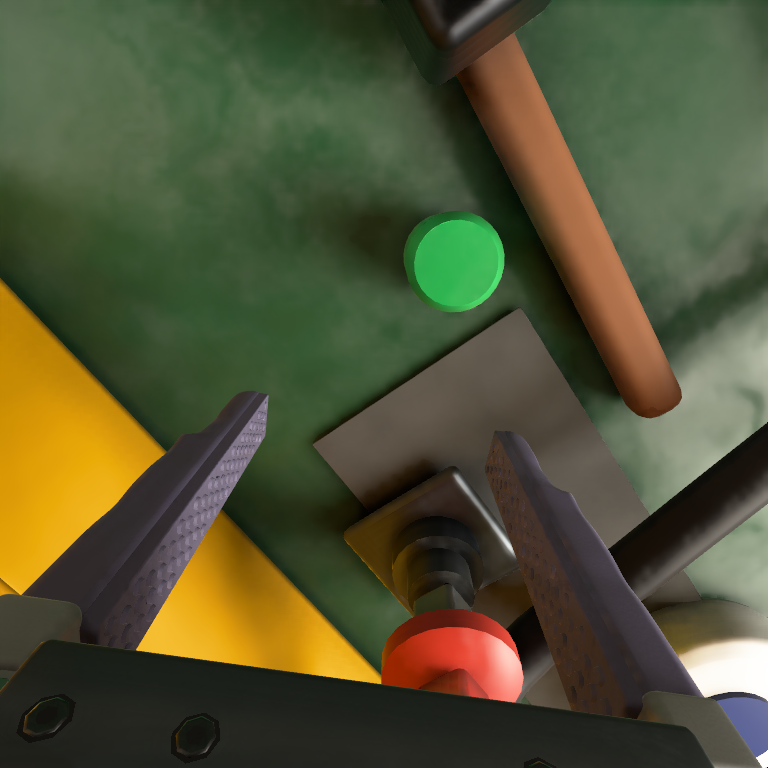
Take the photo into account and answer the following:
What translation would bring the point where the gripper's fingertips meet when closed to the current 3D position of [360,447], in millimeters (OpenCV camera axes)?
(-10, 14, 65)

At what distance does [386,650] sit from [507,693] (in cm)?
4.5

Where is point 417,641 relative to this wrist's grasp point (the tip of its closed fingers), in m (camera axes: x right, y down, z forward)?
(0.014, 0.073, -0.006)

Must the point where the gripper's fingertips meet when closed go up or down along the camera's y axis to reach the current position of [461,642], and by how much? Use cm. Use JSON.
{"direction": "down", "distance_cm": 7.2}

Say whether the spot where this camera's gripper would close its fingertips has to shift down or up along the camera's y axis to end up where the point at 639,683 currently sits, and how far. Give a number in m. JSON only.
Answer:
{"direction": "down", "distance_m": 0.031}

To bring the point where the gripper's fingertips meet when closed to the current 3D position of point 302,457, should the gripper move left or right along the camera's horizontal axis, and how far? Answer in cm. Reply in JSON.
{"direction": "left", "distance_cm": 4.0}

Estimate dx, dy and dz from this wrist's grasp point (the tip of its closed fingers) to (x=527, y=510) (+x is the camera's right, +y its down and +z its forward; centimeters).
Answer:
(4.0, 1.6, -4.4)

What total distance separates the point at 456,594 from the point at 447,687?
0.140 feet

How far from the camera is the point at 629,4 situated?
17.3 cm

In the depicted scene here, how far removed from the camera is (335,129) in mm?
189

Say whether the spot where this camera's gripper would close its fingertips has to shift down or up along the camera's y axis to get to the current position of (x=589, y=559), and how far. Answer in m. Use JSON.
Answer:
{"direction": "down", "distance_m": 0.021}

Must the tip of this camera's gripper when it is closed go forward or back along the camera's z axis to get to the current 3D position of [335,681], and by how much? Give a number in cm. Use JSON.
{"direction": "back", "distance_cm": 11.1}

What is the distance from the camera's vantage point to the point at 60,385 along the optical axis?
198 mm

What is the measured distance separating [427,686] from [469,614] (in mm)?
28

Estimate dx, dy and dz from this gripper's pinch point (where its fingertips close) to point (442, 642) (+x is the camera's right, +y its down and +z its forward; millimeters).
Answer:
(22, 72, -8)

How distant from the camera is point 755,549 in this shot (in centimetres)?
25.2

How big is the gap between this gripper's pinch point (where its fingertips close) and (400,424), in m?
0.061

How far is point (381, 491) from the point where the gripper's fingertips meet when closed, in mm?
82

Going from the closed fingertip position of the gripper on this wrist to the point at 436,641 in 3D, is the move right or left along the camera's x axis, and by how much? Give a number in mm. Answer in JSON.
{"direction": "right", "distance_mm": 20}

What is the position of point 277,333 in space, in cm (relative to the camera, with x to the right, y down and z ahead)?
(-5.0, -2.4, 21.8)
